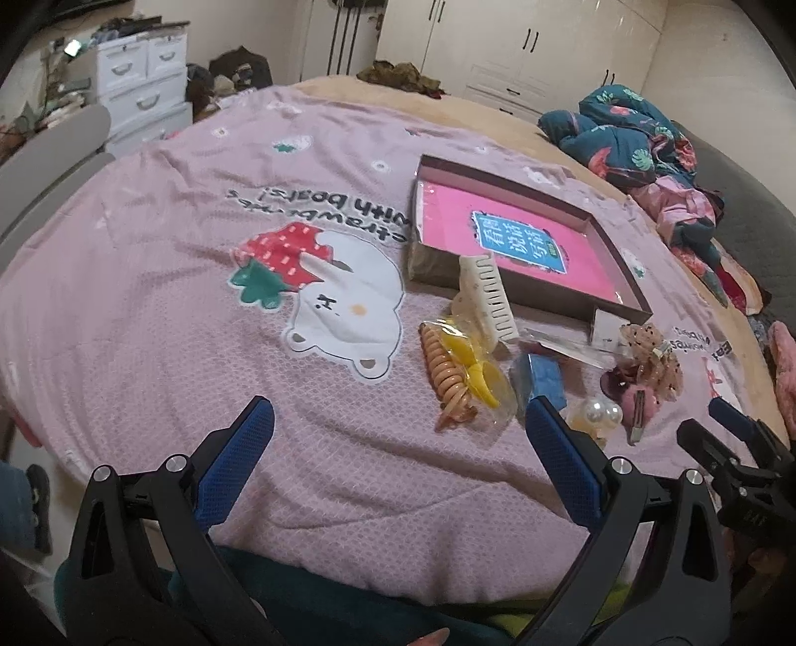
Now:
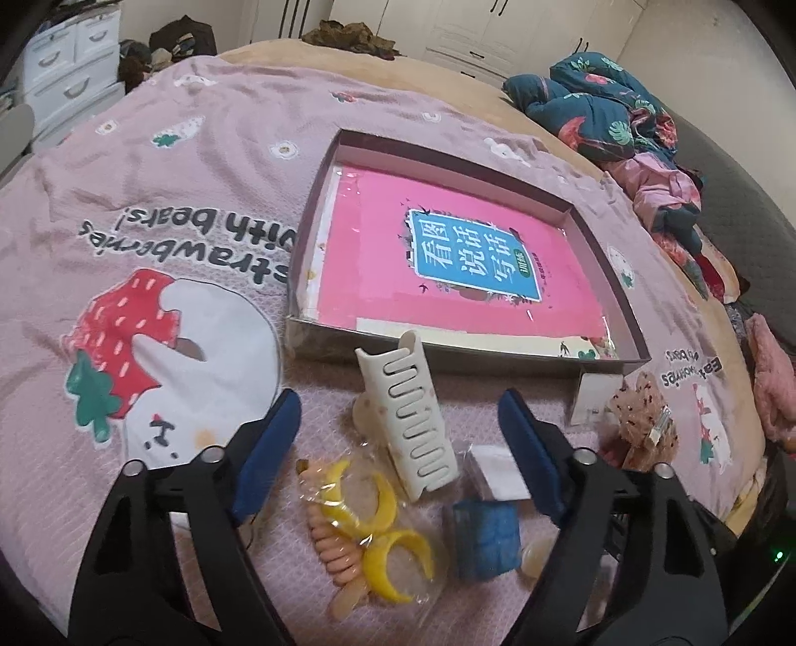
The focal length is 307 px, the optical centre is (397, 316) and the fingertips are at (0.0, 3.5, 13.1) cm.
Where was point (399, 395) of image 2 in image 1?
[485, 279]
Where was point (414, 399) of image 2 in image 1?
[493, 282]
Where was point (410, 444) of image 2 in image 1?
[491, 307]
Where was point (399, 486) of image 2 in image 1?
[483, 340]
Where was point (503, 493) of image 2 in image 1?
[547, 346]
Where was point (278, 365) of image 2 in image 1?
[401, 283]
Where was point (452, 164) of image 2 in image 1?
[501, 183]
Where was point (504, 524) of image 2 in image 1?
[551, 371]
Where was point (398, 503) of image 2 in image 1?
[483, 350]
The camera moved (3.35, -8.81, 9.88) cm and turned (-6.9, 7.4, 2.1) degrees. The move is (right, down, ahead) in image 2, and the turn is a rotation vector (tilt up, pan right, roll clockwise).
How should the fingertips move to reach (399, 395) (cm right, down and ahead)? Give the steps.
In image 1: (485, 279)
Lens distortion: small
Without the rotation = (485, 279) rotated by (6.9, -7.4, -2.1) degrees = (443, 240)
Shift in y = 240 − 395 = -155 px
Pixels from centre = 240 − 316 = -76 px
Depth = (focal length × move down − pixels from centre × move ahead) / shift = (307 × (-8.81) − (-76) × 9.88) / (-155) = (-2704.67 − (-750.88)) / (-155) = -1953.79 / (-155) = 12.6 cm
Right of the camera = (x − centre x) × depth / focal length = (399 − 397) × 12.6 / 307 = 0.1 cm
Down from the camera = (y − centre y) × depth / focal length = (395 − 316) × 12.6 / 307 = 3.2 cm
Offset = (right, down, depth) − fingertips = (0.1, 3.2, 12.6) − (0.0, 3.5, 13.1) = (0.1, -0.3, -0.5) cm
Is that point where the fingertips would close? yes
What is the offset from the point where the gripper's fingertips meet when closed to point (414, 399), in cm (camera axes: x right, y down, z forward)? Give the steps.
In image 1: (493, 282)
Lens distortion: small
Without the rotation = (493, 282) rotated by (6.9, -7.4, -2.1) degrees = (450, 243)
Shift in y = 243 − 399 = -156 px
Pixels from centre = 243 − 316 = -73 px
Depth = (focal length × move down − pixels from centre × move ahead) / shift = (307 × (-8.81) − (-73) × 9.88) / (-156) = (-2704.67 − (-721.24)) / (-156) = -1983.43 / (-156) = 12.7 cm
Right of the camera = (x − centre x) × depth / focal length = (414 − 397) × 12.7 / 307 = 0.7 cm
Down from the camera = (y − centre y) × depth / focal length = (399 − 316) × 12.7 / 307 = 3.4 cm
Offset = (right, down, depth) − fingertips = (0.7, 3.4, 12.7) − (0.0, 3.5, 13.1) = (0.7, -0.1, -0.4) cm
Is that point where the fingertips would close? yes
